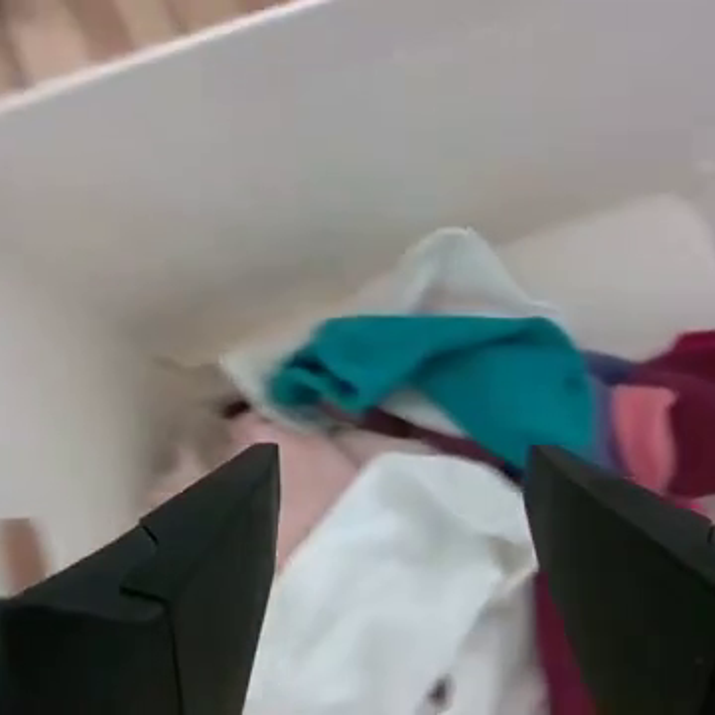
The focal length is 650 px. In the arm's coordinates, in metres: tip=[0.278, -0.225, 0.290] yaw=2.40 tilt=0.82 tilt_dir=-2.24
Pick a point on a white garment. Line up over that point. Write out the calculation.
White garment: pixel (390, 576)
Where the gripper would land: (406, 585)
Error right in the image ≈ -0.006 m
Error up in the image ≈ 0.003 m
Image right, in the arm's axes = (cos(yaw), sin(yaw)) = (cos(2.40), sin(2.40)) = (-0.737, 0.675)
Image up, in the arm's axes = (-sin(yaw), cos(yaw)) = (-0.675, -0.737)
Move = error right × image right + error up × image up = -0.006 × (-0.737, 0.675) + 0.003 × (-0.675, -0.737) = (0.002, -0.006) m
New position = tip + move = (0.278, -0.225) + (0.002, -0.006) = (0.280, -0.231) m
Length of the move = √(0.002² + (-0.006)²) = 0.006 m
Lined up already (within 0.02 m)? 0.006 < 0.02, so yes
